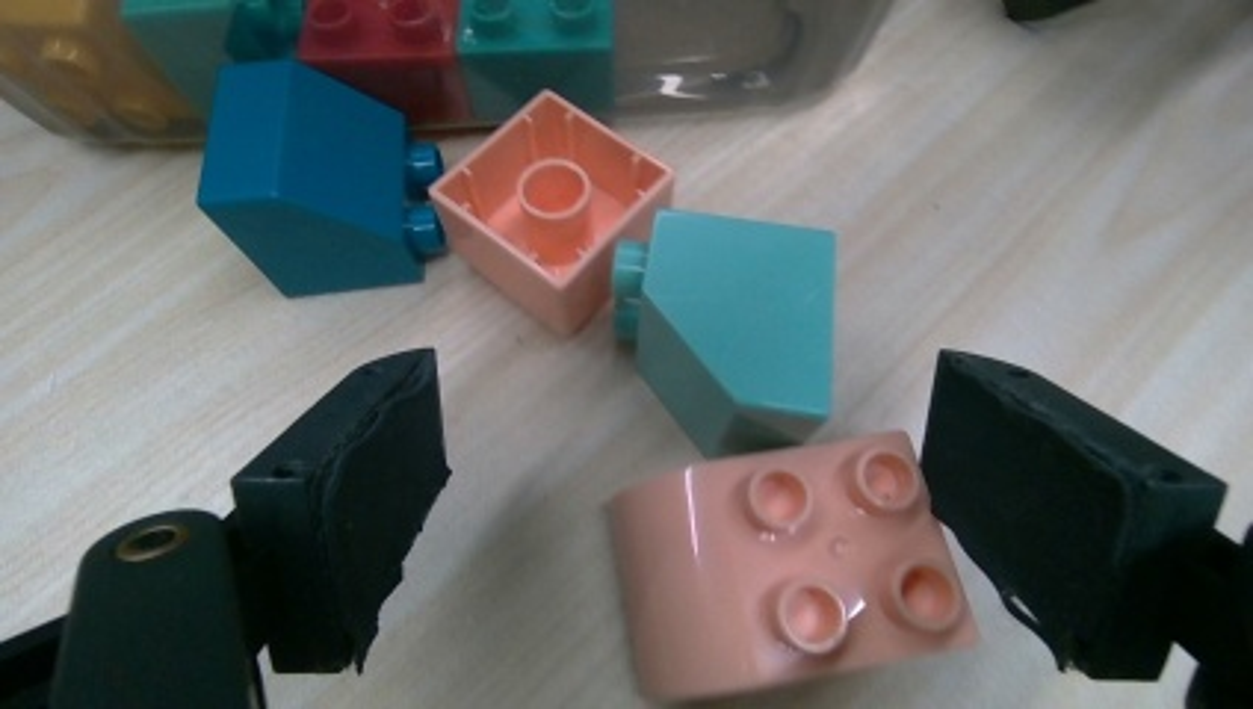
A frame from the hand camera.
Let's figure out how wide the dark teal block @ (302,172) is. (in centimeters)
3.4 cm
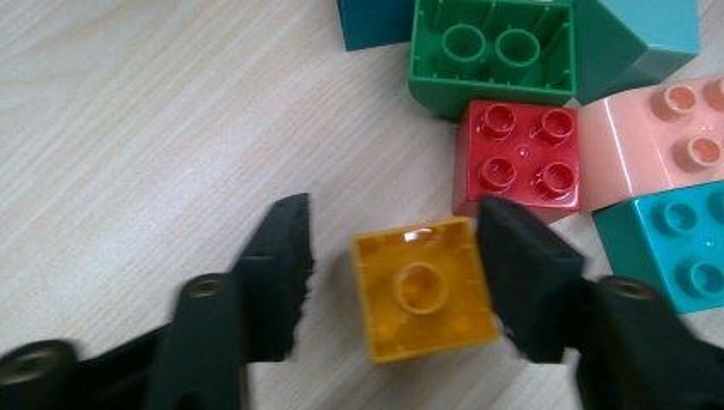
Let's figure out how wide the orange-yellow brick @ (420,277) is. (in centimeters)
3.2 cm
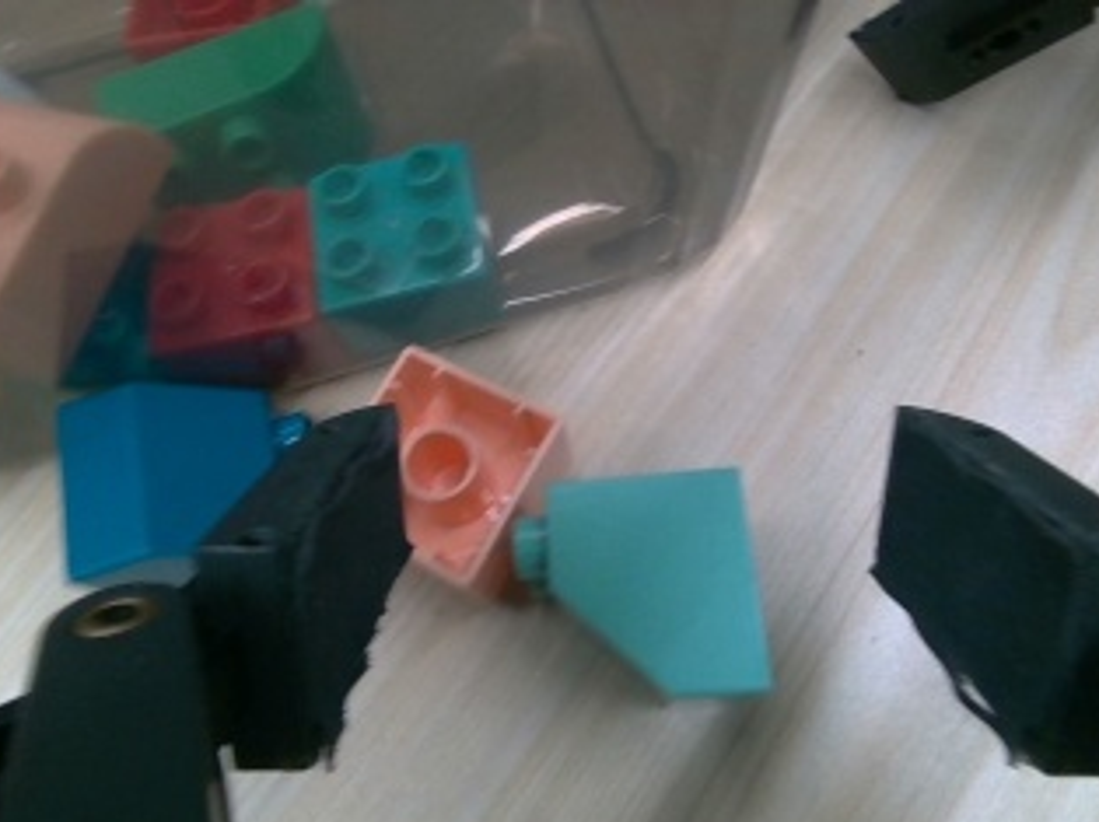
Let's figure out how wide the teal block @ (635,550) is. (in centimeters)
2.8 cm
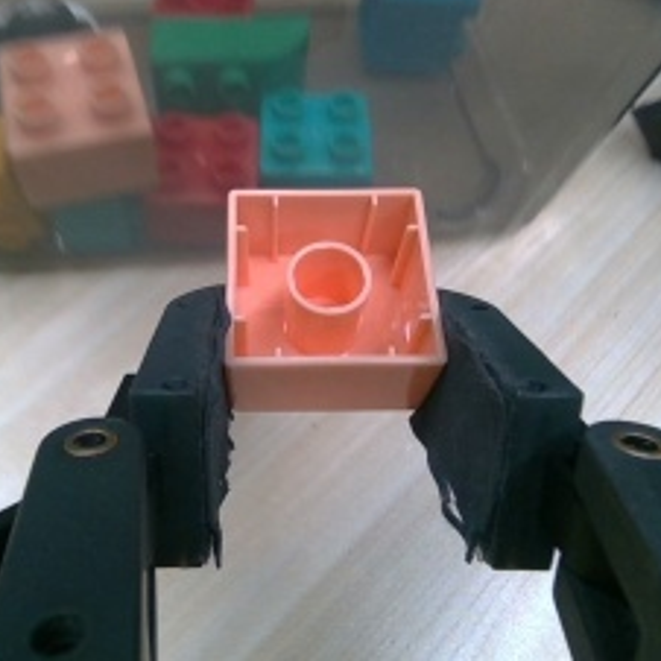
Let's figure out how wide the orange brick @ (80,141) is. (in centimeters)
3.0 cm
